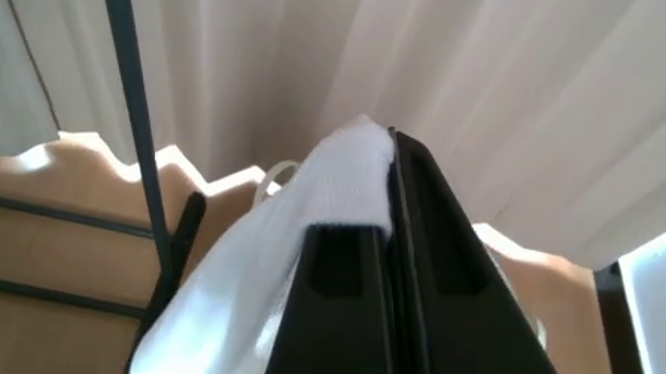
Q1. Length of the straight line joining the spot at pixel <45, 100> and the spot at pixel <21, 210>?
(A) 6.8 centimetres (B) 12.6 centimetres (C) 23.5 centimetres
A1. (C) 23.5 centimetres

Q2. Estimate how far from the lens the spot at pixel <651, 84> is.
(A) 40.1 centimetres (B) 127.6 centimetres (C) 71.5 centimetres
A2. (C) 71.5 centimetres

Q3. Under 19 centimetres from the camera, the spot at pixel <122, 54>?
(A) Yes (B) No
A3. (B) No

